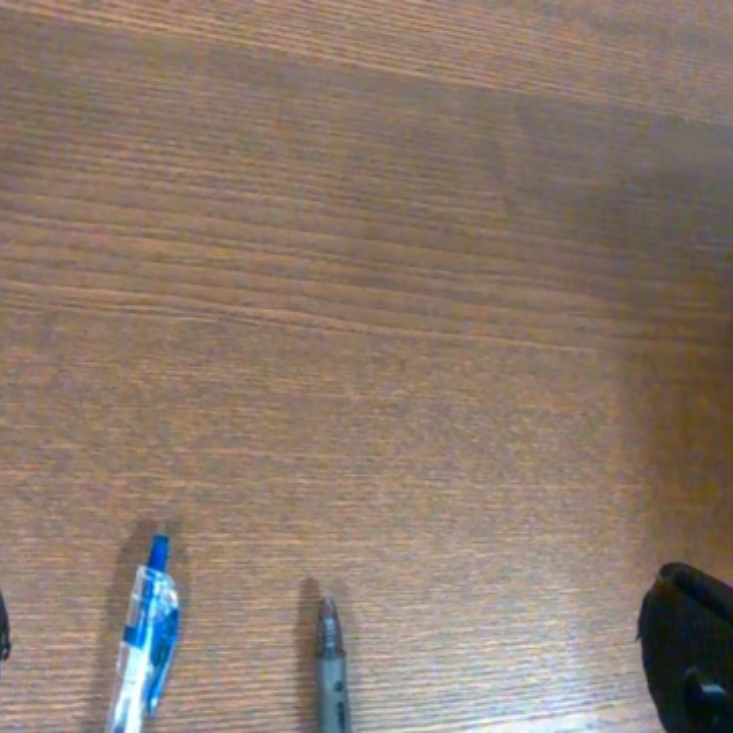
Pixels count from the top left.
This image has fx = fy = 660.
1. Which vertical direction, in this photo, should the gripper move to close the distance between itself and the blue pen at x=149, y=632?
down
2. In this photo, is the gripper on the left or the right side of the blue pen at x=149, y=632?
right
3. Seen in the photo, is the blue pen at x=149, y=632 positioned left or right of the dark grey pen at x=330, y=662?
left
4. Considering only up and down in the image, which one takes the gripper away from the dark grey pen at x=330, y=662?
up
